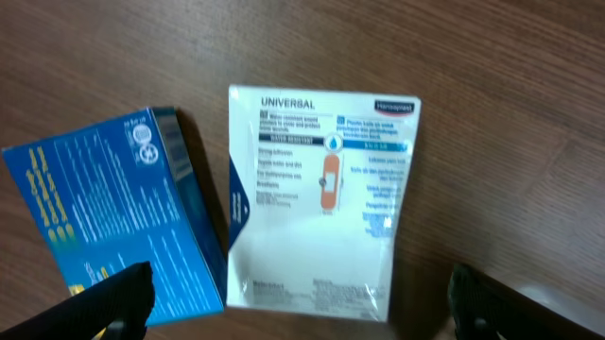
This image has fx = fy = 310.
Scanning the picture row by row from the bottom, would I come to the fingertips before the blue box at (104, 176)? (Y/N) Y.
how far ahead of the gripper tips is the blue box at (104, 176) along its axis 60 mm.
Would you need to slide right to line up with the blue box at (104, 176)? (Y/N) N
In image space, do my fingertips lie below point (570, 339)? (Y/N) N.
